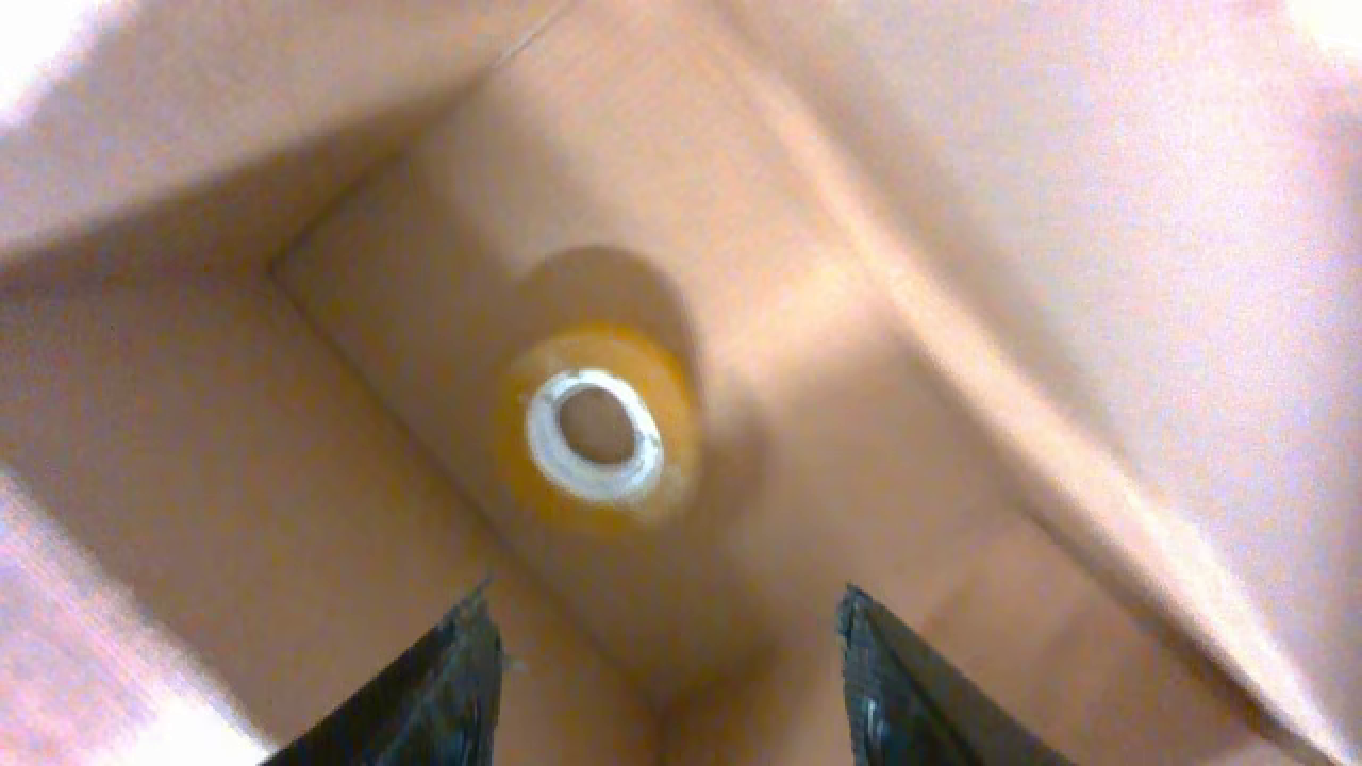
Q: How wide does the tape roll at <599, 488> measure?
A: Around 5.7 cm.
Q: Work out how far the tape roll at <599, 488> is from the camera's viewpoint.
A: Around 20.0 cm.
